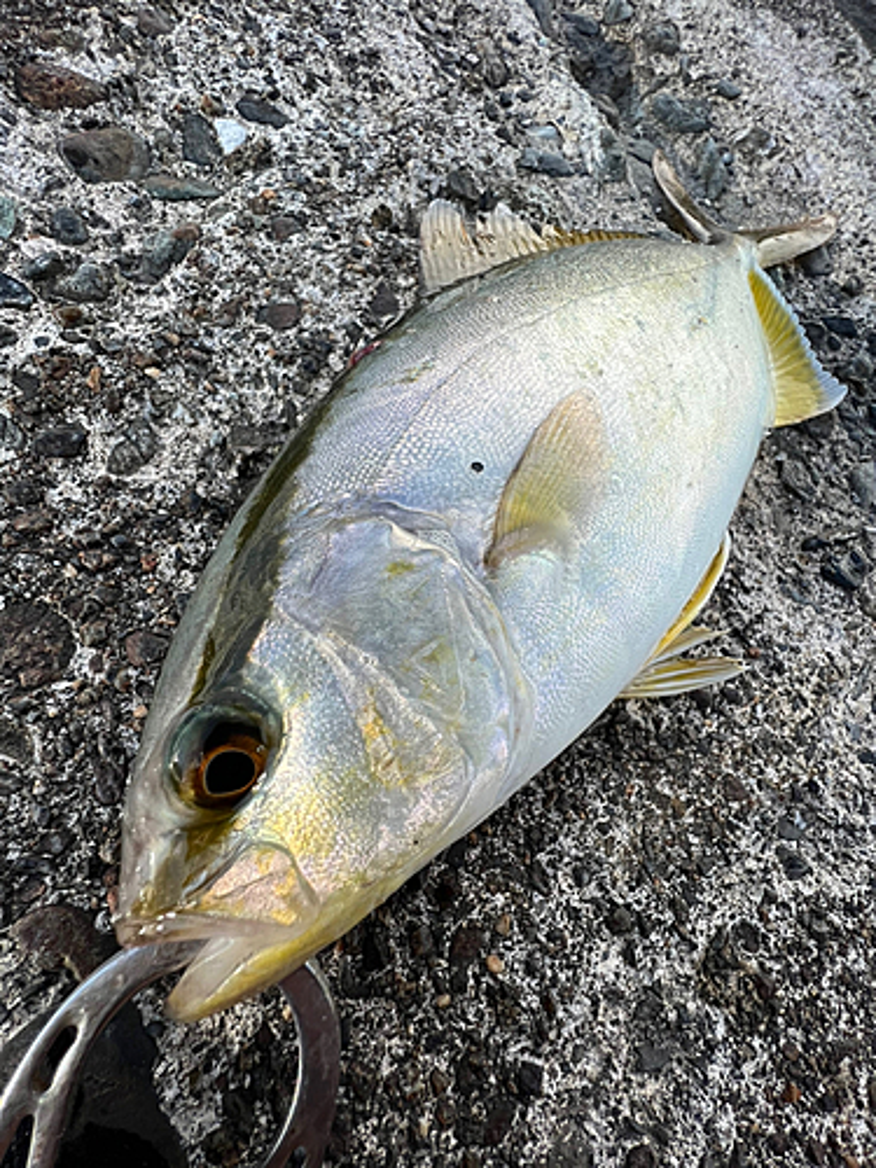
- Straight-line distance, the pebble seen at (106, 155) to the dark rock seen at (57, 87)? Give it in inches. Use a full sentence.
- The Euclidean distance from the pebble seen at (106, 155) to the dark rock seen at (57, 87) measures 1.3 inches.
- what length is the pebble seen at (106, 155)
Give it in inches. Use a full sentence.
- The estimate for the length of the pebble seen at (106, 155) is 1.2 inches.
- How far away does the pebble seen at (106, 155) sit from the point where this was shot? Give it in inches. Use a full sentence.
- Measured from the camera, the pebble seen at (106, 155) is 14.4 inches away.
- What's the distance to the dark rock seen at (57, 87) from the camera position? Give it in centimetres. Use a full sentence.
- The distance from the camera to the dark rock seen at (57, 87) is 37.0 centimetres.
